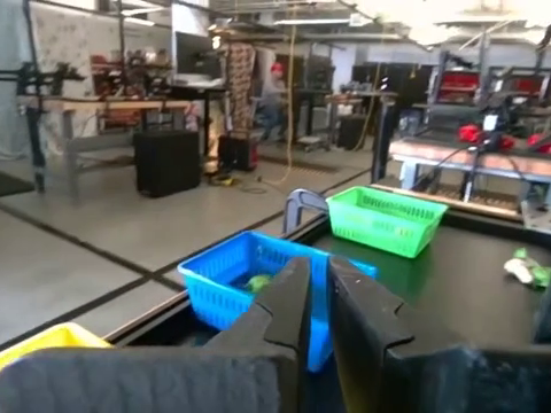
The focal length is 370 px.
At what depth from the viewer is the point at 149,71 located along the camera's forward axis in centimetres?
400.9

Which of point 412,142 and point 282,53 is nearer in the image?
point 412,142

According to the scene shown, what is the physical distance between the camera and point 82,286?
79.94 inches

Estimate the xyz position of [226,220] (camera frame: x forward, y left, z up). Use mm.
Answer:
(3072, 398, -118)

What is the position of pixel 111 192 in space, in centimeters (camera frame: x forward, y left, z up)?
(360.8, 156.7, 13.7)

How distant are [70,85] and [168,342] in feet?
14.063

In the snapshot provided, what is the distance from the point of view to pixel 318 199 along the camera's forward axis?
0.622 meters

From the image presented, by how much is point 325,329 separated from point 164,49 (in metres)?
5.210

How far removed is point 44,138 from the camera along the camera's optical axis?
12.089ft

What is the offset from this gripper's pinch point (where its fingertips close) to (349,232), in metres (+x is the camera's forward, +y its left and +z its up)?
(0.438, -0.096, -0.018)

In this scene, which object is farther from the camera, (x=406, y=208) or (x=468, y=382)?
(x=406, y=208)

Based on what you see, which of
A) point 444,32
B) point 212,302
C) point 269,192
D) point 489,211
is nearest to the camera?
point 212,302

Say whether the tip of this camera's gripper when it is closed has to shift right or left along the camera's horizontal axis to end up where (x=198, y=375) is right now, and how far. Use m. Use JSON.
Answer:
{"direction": "left", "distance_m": 0.021}

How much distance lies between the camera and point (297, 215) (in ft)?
2.154

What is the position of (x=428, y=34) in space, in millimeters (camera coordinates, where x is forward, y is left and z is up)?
(4415, -1850, 2070)

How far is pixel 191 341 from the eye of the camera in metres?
0.322

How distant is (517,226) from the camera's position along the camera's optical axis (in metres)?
0.603

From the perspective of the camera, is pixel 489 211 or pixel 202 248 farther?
pixel 202 248

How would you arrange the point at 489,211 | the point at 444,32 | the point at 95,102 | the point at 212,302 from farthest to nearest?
the point at 444,32 → the point at 95,102 → the point at 489,211 → the point at 212,302

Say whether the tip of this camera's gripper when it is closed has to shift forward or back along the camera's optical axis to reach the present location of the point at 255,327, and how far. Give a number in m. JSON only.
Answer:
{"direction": "back", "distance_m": 0.045}

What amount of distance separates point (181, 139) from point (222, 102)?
5.477ft

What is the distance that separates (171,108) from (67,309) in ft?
8.249

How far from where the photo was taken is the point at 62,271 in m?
2.164

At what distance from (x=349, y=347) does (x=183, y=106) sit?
4074 mm

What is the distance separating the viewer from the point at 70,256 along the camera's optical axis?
2337 mm

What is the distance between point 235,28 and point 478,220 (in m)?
5.199

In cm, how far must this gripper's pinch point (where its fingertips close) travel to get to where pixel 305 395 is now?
19.7
